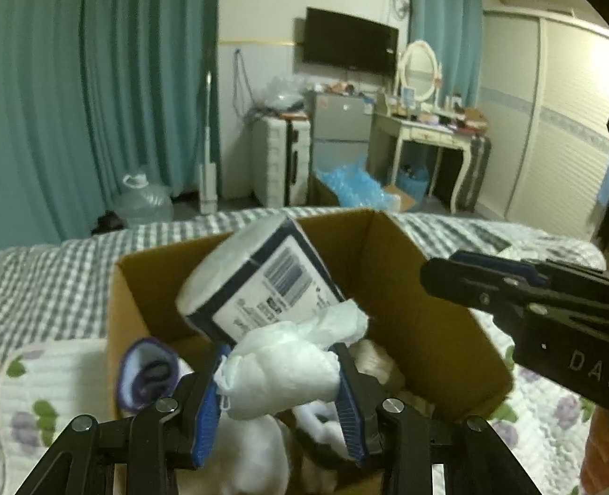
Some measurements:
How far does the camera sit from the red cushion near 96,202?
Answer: I don't see the red cushion anywhere in the frame.
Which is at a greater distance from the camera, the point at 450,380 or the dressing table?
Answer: the dressing table
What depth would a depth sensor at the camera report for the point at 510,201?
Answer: 202 centimetres
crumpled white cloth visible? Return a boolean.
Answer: true
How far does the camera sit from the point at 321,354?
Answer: 10 centimetres
